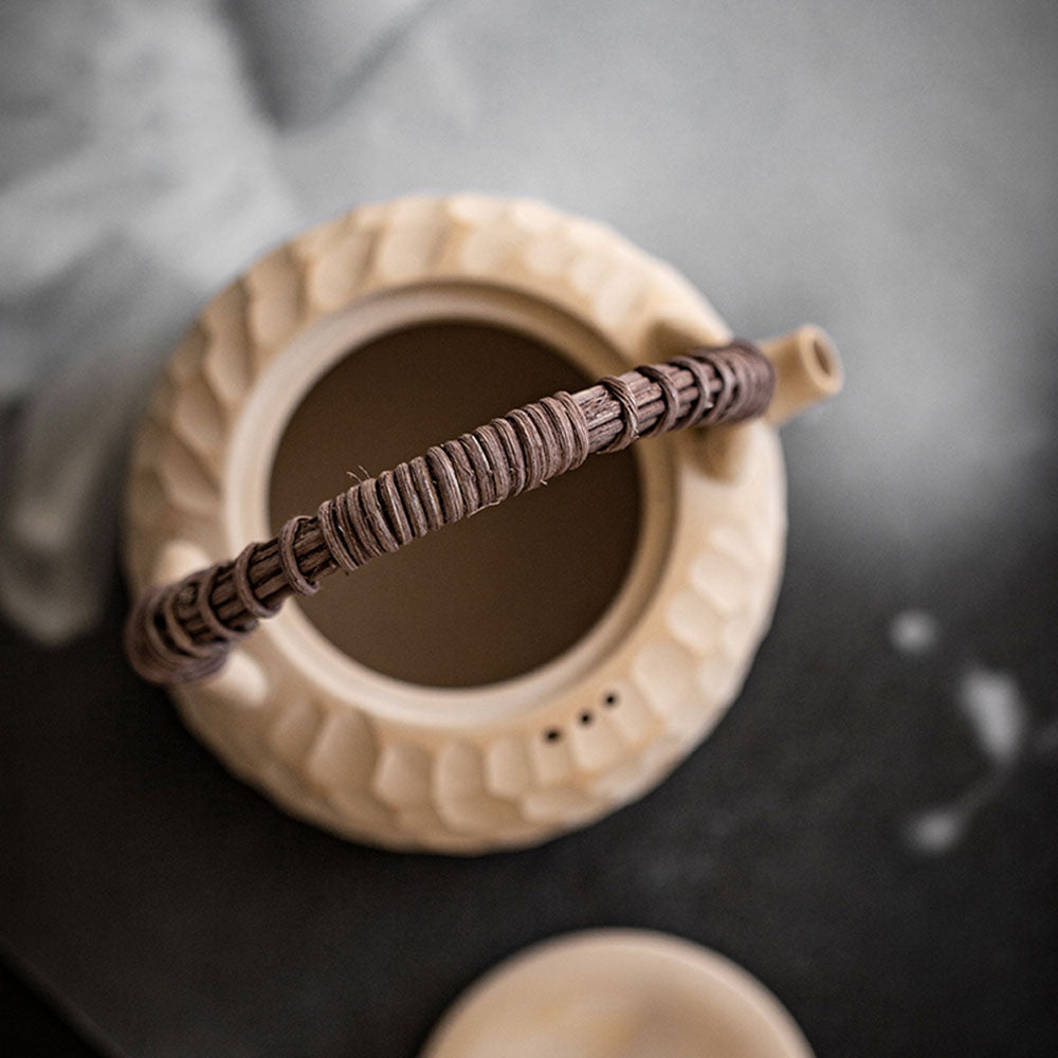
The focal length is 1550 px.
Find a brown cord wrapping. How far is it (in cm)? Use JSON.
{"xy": [437, 499], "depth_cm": 22.9}
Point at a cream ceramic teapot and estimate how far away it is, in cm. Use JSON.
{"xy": [479, 602], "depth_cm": 27.7}
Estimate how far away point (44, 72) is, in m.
0.39
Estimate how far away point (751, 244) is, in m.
0.39
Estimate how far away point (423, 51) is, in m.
0.39
